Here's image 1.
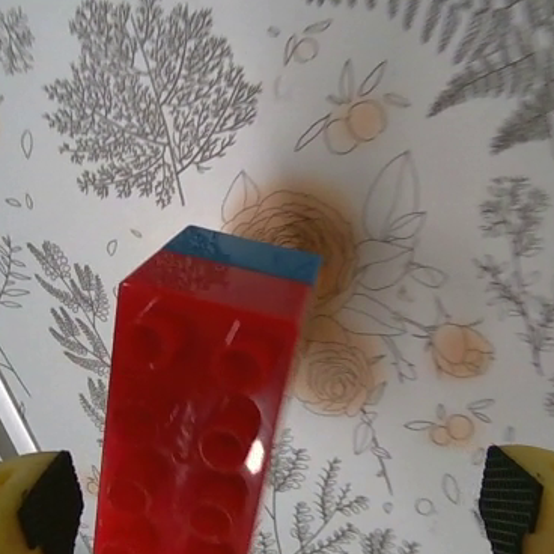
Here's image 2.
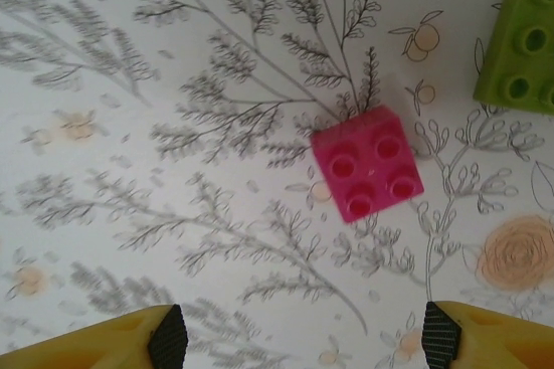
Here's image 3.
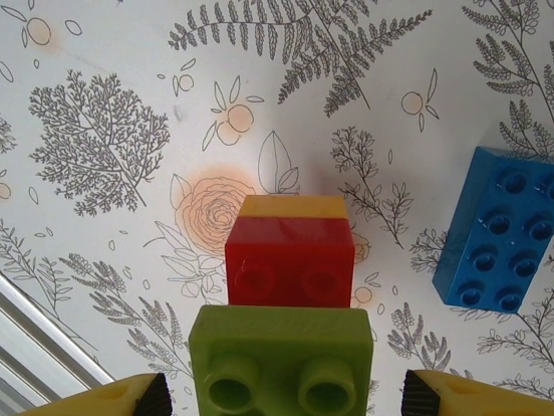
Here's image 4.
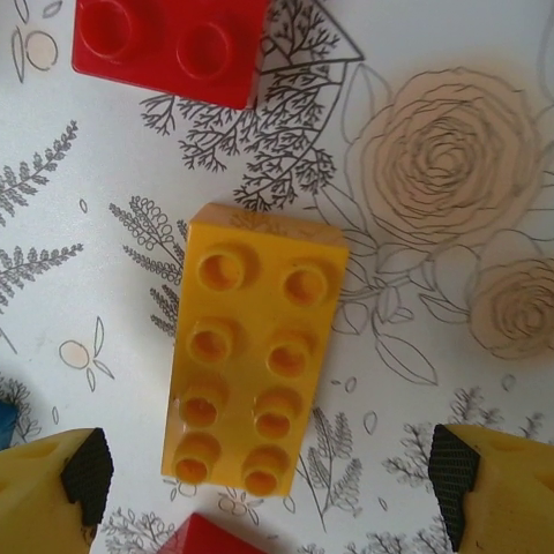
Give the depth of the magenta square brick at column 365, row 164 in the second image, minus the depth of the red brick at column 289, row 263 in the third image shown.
40 mm
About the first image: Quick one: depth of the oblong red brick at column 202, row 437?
104 mm
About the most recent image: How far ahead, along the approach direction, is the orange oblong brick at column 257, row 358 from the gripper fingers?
10 mm
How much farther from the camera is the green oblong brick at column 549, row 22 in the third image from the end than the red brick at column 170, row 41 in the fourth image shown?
57 mm
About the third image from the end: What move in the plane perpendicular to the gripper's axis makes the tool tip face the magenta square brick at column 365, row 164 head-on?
Right by 22 mm and up by 17 mm
